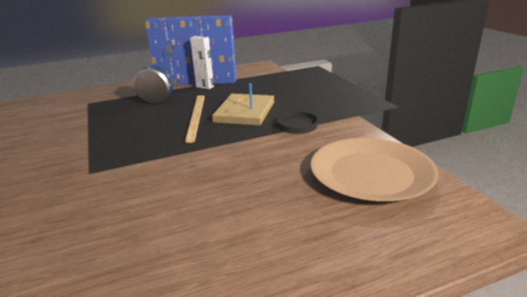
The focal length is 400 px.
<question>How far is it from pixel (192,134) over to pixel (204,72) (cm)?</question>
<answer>around 27.6 centimeters</answer>
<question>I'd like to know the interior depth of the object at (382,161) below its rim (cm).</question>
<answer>around 1.2 centimeters</answer>
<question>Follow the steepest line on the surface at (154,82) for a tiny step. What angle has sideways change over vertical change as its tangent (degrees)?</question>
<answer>around 0°</answer>
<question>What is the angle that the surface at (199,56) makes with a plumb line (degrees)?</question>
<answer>around 0°</answer>
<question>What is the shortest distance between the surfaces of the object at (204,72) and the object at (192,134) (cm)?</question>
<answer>around 5.9 centimeters</answer>
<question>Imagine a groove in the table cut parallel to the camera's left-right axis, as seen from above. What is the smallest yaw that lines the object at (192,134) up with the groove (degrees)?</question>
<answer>around 87°</answer>
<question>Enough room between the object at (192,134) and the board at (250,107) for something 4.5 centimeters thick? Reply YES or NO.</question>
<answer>NO</answer>
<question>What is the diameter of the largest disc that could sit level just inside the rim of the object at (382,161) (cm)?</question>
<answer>around 18.2 centimeters</answer>
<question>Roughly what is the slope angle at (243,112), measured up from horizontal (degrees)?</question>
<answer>around 1°</answer>
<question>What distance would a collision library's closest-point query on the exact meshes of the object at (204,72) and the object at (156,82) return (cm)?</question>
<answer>around 9.2 centimeters</answer>
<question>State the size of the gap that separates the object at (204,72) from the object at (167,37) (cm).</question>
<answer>around 0.8 centimeters</answer>
